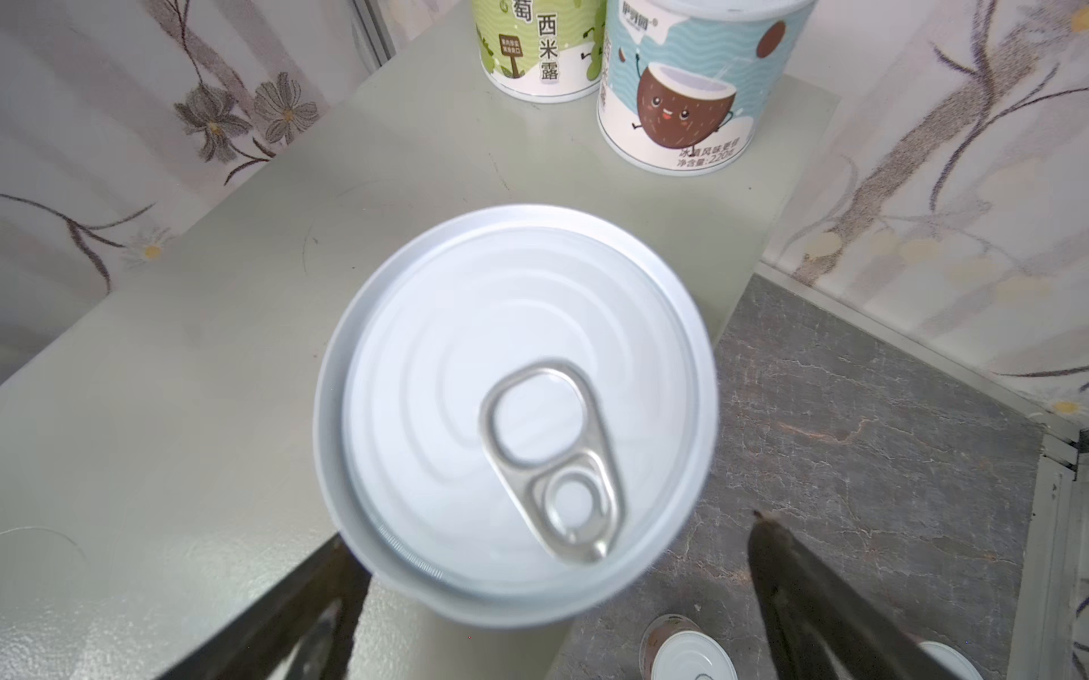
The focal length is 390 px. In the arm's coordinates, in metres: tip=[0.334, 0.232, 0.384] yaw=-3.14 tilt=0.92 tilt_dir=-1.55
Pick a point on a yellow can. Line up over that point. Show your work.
Yellow can: pixel (513, 406)
Going straight down, the gripper lands at: (555, 546)
Offset right in the image ~ -0.007 m
Offset up in the image ~ 0.025 m
Image right, in the arm's axes = (cos(yaw), sin(yaw)) = (cos(-3.14), sin(-3.14)) = (-1.000, -0.002)
Image up, in the arm's axes = (-sin(yaw), cos(yaw)) = (0.002, -1.000)
Move = offset right * image right + offset up * image up = -0.007 * (-1.000, -0.002) + 0.025 * (0.002, -1.000) = (0.007, -0.025) m
New position = tip + move = (0.334, 0.232) + (0.007, -0.025) = (0.341, 0.207) m
Length of the move = sqrt(0.007**2 + (-0.025)**2) = 0.026 m
Lined up already (within 0.02 m)? 0.026 >= 0.02, so no
